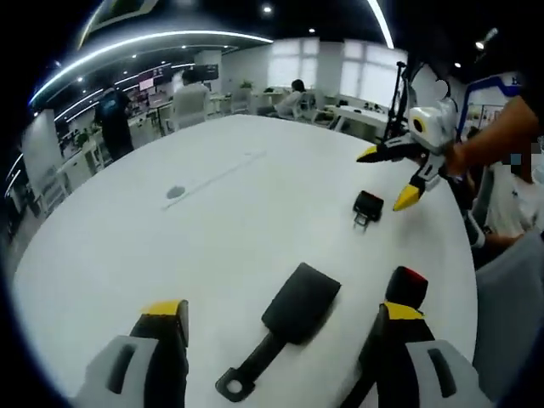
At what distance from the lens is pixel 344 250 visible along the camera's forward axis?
0.790 feet

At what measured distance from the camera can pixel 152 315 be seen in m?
0.069

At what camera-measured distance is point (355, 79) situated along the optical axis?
343.3 cm

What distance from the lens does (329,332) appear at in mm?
155

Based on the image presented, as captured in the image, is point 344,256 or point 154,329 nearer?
point 154,329

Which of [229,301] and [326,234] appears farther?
[326,234]

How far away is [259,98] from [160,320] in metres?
4.845

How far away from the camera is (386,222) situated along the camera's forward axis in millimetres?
291

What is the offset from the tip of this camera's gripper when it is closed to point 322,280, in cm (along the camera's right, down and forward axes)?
(3.9, 0.4, 5.6)

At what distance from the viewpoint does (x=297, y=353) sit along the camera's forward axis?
139mm

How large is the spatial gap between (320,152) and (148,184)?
0.497 m

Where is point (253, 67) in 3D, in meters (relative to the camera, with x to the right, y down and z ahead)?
(-0.844, -4.826, 4.196)

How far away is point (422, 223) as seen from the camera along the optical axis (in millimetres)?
296

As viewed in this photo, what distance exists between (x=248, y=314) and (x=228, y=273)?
2.27 inches

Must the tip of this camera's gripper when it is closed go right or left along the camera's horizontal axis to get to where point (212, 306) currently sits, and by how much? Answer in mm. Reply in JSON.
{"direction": "left", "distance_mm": 77}

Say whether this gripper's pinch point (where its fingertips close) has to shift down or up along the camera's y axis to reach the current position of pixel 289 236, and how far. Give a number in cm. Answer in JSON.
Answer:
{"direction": "up", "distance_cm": 3.4}

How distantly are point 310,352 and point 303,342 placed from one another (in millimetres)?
13

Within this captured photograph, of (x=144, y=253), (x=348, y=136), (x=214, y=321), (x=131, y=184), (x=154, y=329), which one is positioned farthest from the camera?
(x=348, y=136)

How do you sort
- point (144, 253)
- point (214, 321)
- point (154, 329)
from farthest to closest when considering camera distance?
1. point (144, 253)
2. point (214, 321)
3. point (154, 329)

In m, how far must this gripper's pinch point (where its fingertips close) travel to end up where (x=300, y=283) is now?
0.057

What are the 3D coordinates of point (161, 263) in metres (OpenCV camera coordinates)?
(-0.162, 0.061, 0.202)

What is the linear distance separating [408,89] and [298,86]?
370.5 centimetres

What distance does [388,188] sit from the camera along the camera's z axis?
15.38 inches

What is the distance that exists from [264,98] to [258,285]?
4.825 metres

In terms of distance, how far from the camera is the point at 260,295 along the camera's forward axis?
0.187 metres

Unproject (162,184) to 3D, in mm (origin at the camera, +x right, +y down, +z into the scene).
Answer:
(-274, -80, 352)
